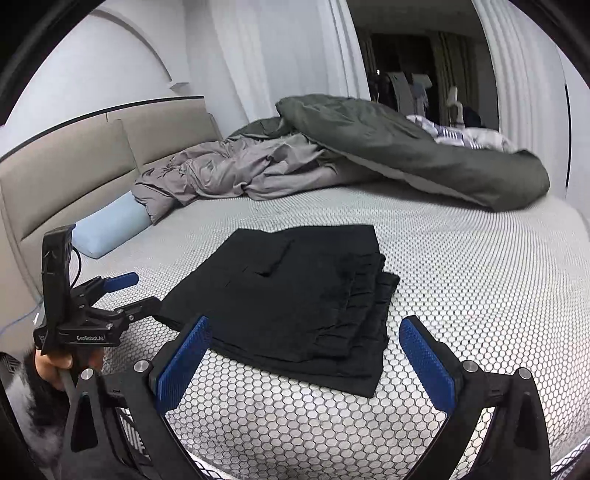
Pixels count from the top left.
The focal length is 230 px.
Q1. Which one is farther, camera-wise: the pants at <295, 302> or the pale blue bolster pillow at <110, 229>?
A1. the pale blue bolster pillow

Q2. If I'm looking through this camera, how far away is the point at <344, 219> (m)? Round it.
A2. 0.53 m

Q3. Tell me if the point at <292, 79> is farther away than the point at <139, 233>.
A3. yes

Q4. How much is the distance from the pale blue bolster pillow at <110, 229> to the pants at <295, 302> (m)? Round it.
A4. 0.88 m

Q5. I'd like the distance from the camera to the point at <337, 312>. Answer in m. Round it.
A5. 0.24 m

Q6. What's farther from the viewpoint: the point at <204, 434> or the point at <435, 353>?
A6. the point at <204, 434>

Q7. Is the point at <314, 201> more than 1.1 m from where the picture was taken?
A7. no

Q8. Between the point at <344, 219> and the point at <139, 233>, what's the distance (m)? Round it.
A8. 0.83 m

